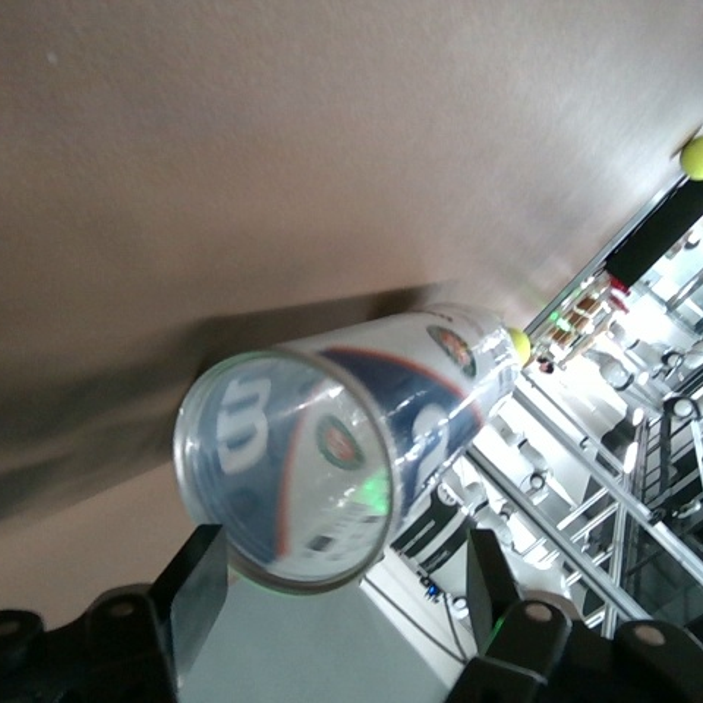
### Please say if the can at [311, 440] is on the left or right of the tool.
left

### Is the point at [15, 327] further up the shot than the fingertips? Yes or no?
Yes

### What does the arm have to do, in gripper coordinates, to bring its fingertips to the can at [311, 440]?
Left by 1.3cm; up by 3.3cm; forward by 2.5cm

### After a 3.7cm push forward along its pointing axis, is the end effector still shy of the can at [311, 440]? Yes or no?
No

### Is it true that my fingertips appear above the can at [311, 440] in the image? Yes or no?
No

